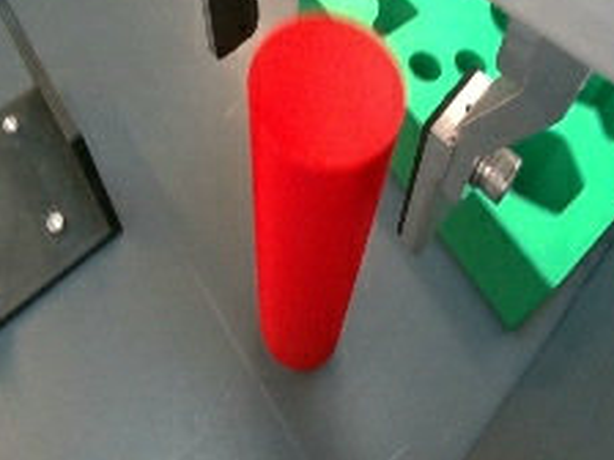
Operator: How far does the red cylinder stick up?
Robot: about 6.0 inches
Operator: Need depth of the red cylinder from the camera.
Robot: about 5.2 inches
